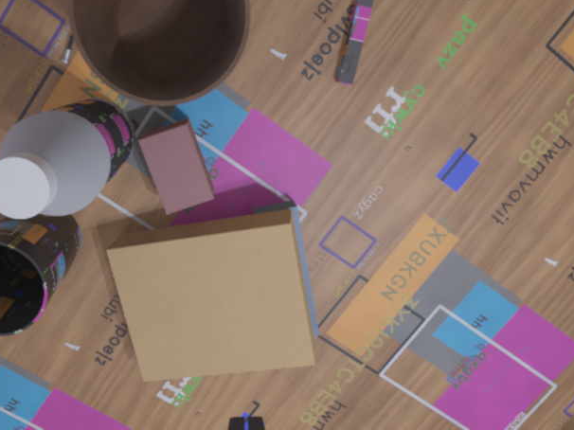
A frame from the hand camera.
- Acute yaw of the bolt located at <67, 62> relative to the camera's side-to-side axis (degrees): 68 degrees
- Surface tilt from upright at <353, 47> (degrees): 89 degrees
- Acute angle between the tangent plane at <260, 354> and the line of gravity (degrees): 80 degrees
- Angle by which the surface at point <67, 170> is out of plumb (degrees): 25 degrees
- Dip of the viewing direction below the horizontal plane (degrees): 71 degrees
